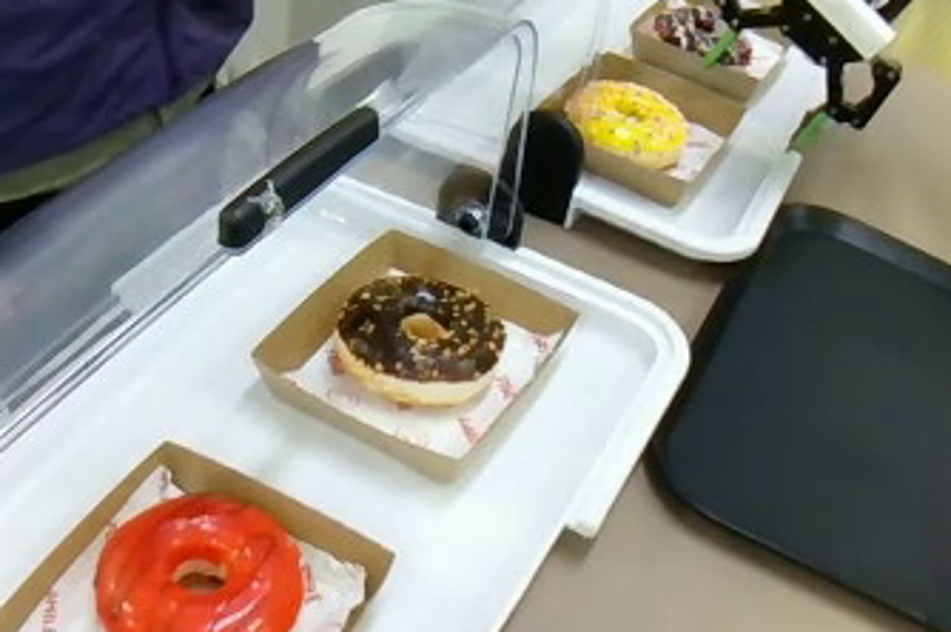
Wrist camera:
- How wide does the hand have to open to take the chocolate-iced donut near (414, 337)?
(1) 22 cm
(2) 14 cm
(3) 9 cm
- 3
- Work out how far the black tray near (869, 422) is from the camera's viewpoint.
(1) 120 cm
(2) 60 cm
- 2
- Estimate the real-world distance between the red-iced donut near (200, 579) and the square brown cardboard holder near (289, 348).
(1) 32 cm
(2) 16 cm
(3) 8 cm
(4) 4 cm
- 2
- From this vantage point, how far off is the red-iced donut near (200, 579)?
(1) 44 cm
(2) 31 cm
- 1
